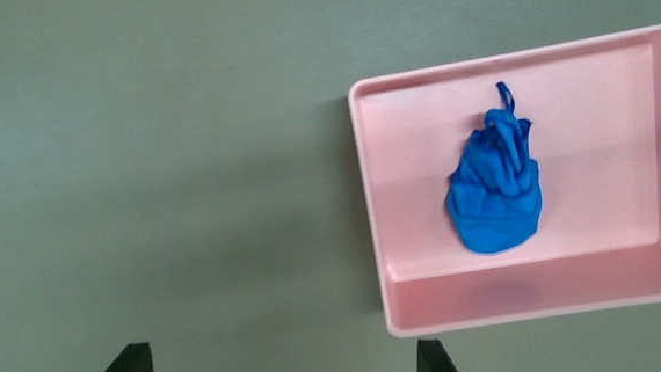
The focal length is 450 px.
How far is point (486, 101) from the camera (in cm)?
46.6
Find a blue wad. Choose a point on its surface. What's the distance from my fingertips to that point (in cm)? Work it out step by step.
Where the fingertips would meet: pixel (285, 349), depth ≈ 16.4 cm
Blue wad: pixel (496, 190), depth ≈ 45.6 cm
Ahead = object depth − fingertip depth = 45.6 − 16.4 = 29.2 cm
Right of the fingertips ≈ 19.6 cm
Down from the fingertips ≈ -5.5 cm
Distance = √(ahead² + right² + down²) = √(29.2² + 19.6² + (-5.5)²) = 35.6 cm
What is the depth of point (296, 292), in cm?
52.6
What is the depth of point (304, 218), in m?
0.505
